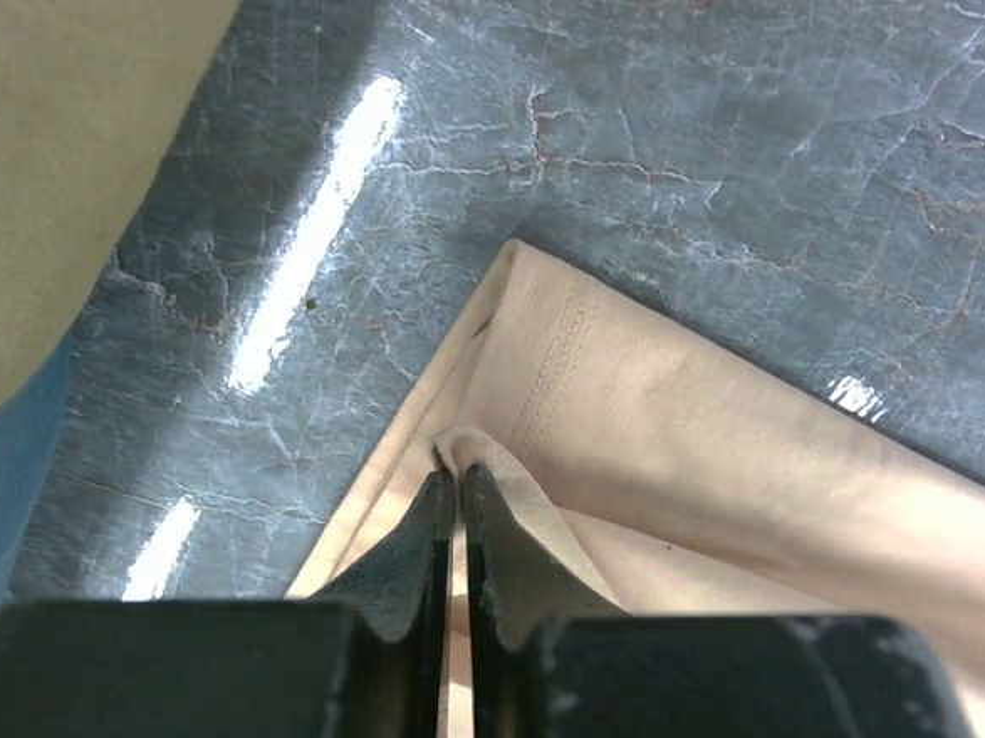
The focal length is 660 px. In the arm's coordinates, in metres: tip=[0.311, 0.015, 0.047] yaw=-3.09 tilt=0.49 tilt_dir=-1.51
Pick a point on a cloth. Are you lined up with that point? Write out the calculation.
Cloth: at (683, 478)
Where the gripper would land: (461, 449)
Error right in the image ≈ 0.061 m
Error up in the image ≈ -0.013 m
Image right, in the arm's axes = (cos(yaw), sin(yaw)) = (cos(-3.09), sin(-3.09)) = (-0.999, -0.052)
Image up, in the arm's axes = (-sin(yaw), cos(yaw)) = (0.052, -0.999)
Move = error right · image right + error up · image up = 0.061 · (-0.999, -0.052) + (-0.013) · (0.052, -0.999) = (-0.062, 0.010) m
New position = tip + move = (0.311, 0.015) + (-0.062, 0.010) = (0.249, 0.025) m
Length of the move = √((-0.062)² + 0.010²) = 0.063 m
Lined up (within 0.02 m)? 0.063 ≥ 0.02, so no
